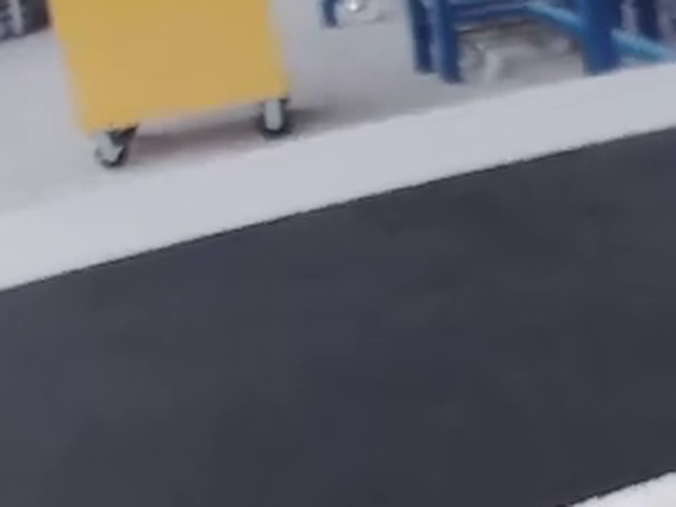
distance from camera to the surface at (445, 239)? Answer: about 835 mm
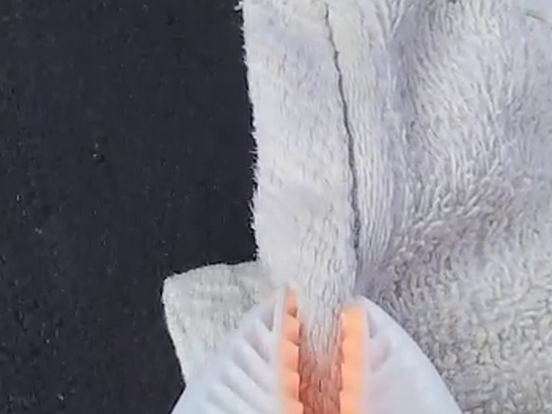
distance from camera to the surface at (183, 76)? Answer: about 175 mm
